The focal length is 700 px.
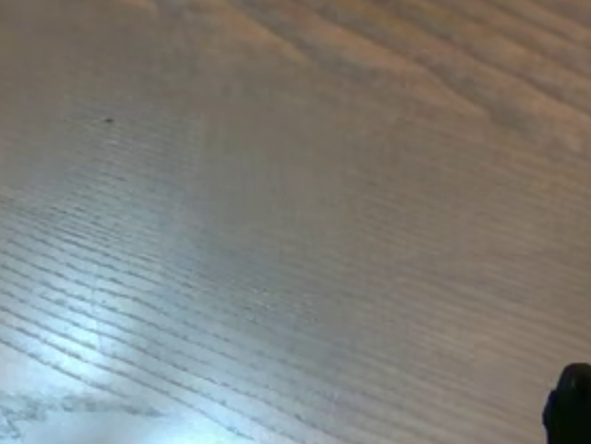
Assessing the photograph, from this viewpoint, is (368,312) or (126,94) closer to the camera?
(126,94)

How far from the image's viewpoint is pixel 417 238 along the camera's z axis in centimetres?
33.7

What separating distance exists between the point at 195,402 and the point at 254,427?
3.2 centimetres

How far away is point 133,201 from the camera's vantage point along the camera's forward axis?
0.322 m

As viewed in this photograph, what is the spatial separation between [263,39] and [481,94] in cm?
10.3

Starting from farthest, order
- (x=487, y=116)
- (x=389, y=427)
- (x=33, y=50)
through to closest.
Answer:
1. (x=389, y=427)
2. (x=487, y=116)
3. (x=33, y=50)

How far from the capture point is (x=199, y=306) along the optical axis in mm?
333

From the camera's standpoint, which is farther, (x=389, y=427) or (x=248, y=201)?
(x=389, y=427)

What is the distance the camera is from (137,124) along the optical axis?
0.316 meters

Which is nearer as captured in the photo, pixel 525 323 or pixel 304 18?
pixel 304 18

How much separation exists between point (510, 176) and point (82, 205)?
0.201 metres

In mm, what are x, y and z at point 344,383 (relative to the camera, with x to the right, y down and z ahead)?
(22, 77, 346)

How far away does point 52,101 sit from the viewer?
1.018ft

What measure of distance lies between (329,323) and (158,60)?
14.8cm

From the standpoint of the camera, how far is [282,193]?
1.075 feet

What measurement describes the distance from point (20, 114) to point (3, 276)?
79 millimetres

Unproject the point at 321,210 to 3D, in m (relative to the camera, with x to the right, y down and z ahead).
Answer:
(0.011, -0.006, 0.331)

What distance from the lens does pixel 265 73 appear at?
31.8 cm

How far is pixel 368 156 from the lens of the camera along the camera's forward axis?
1.078 feet

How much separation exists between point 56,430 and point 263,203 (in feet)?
0.496

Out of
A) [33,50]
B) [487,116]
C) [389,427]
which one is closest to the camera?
[33,50]

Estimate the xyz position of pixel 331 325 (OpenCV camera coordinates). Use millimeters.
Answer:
(16, 49, 341)

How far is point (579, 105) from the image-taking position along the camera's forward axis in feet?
1.094
